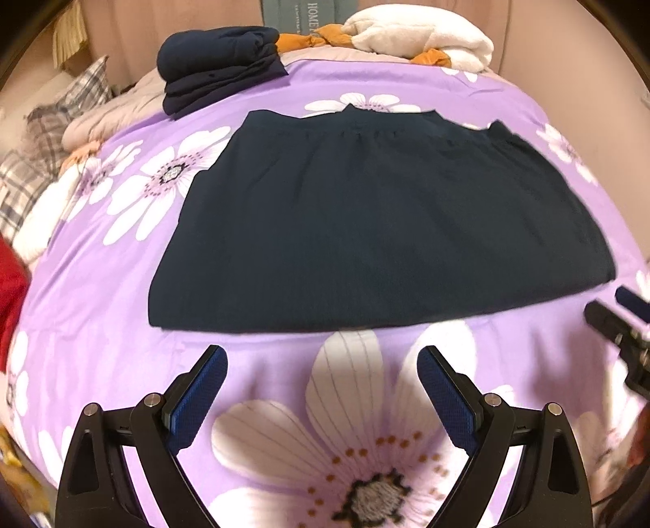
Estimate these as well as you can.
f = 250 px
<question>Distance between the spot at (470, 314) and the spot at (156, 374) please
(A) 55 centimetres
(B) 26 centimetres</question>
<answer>B</answer>
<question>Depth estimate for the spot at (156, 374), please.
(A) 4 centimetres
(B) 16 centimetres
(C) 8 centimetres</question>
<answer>B</answer>
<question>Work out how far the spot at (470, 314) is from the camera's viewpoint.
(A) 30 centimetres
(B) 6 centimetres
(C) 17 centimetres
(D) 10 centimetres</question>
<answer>C</answer>
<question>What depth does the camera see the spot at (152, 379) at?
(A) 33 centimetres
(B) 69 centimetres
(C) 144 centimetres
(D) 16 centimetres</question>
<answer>D</answer>
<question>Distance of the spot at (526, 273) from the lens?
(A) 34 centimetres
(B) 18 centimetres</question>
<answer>B</answer>
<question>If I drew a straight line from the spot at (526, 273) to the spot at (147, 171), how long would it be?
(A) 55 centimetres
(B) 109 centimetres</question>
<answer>A</answer>
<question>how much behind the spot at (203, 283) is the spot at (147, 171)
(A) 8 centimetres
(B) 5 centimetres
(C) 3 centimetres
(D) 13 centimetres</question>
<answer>D</answer>
